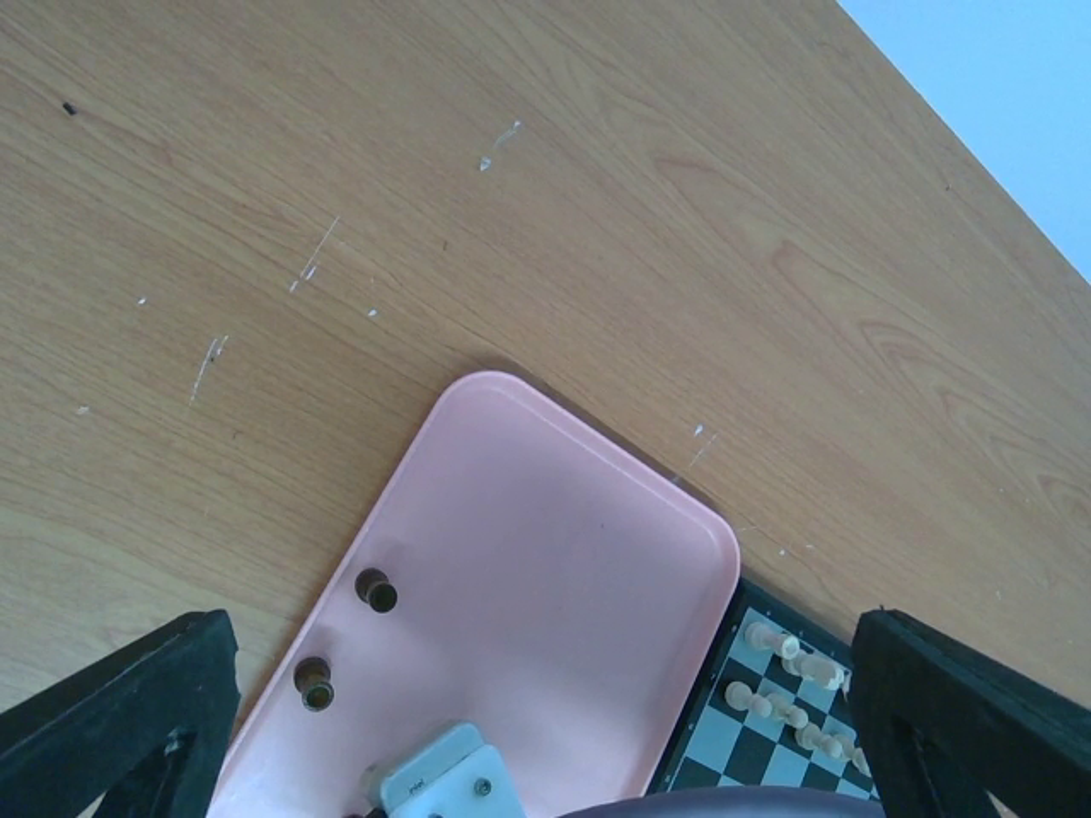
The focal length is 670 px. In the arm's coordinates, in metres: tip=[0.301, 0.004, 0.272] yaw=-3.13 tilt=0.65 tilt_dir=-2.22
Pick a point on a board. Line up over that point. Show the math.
Board: pixel (721, 745)
Where the gripper would land: (325, 513)
Offset right in the image ≈ 0.230 m
Offset up in the image ≈ -0.148 m
Image right, in the arm's axes = (cos(yaw), sin(yaw)) = (cos(-3.13), sin(-3.13)) = (-1.000, -0.012)
Image up, in the arm's axes = (-sin(yaw), cos(yaw)) = (0.012, -1.000)
Move = offset right × image right + offset up × image up = 0.230 × (-1.000, -0.012) + (-0.148) × (0.012, -1.000) = (-0.232, 0.145) m
New position = tip + move = (0.301, 0.004) + (-0.232, 0.145) = (0.069, 0.149) m
Distance to move = √((-0.232)² + 0.145²) = 0.274 m
Already lined up (within 0.02 m)? 0.274 ≥ 0.02, so no
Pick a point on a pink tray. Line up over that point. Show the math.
Pink tray: pixel (563, 578)
Where the gripper would land: (325, 513)
Offset right in the image ≈ 0.130 m
Offset up in the image ≈ -0.042 m
Image right, in the arm's axes = (cos(yaw), sin(yaw)) = (cos(-3.13), sin(-3.13)) = (-1.000, -0.012)
Image up, in the arm's axes = (-sin(yaw), cos(yaw)) = (0.012, -1.000)
Move = offset right × image right + offset up × image up = 0.130 × (-1.000, -0.012) + (-0.042) × (0.012, -1.000) = (-0.131, 0.040) m
New position = tip + move = (0.301, 0.004) + (-0.131, 0.040) = (0.170, 0.044) m
Distance to move = √((-0.131)² + 0.040²) = 0.137 m
Already lined up (within 0.02 m)? 0.137 ≥ 0.02, so no
